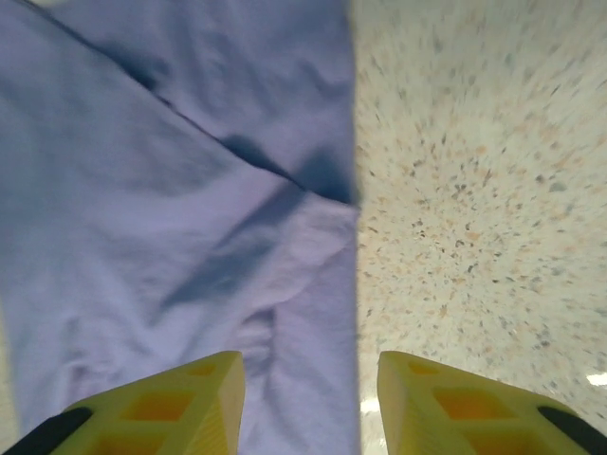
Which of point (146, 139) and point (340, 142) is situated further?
point (146, 139)

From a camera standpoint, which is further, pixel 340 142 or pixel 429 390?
pixel 340 142

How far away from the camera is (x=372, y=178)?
16.9cm

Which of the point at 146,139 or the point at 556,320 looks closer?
the point at 556,320

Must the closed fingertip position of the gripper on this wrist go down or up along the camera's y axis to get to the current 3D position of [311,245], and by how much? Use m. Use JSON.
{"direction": "up", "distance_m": 0.028}

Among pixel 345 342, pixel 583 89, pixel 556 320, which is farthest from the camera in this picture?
pixel 345 342

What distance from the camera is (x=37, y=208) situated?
0.244 metres

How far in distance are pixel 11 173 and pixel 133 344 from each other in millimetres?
140

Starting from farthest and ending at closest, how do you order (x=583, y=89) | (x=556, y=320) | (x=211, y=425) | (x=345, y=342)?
1. (x=345, y=342)
2. (x=556, y=320)
3. (x=583, y=89)
4. (x=211, y=425)

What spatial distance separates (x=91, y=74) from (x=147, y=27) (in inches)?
1.80

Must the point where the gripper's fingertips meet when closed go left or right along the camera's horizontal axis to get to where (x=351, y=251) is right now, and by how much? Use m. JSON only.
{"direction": "right", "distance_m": 0.021}

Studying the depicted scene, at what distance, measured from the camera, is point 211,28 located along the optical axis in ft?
0.584

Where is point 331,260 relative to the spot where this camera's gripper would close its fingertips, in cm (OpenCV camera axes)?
(1.2, -2.0, 9.2)

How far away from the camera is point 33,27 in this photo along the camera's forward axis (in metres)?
0.212

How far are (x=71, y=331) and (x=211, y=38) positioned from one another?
0.220 m

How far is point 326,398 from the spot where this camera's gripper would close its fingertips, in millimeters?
126

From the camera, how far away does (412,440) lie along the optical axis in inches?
2.60

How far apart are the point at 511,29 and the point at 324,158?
0.290ft

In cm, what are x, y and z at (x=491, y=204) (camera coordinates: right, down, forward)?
(7.9, -1.1, 15.6)

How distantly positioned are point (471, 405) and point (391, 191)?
110 mm

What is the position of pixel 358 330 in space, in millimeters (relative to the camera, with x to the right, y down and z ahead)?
(27, 50, 189)

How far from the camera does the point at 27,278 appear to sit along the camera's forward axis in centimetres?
26.4

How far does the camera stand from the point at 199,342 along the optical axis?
0.224m

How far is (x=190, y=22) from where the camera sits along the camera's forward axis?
0.593 feet

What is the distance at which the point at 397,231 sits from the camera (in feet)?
0.562

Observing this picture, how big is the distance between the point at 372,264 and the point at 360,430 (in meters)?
0.096

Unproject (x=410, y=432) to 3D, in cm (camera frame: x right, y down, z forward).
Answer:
(1.9, 3.7, 6.7)
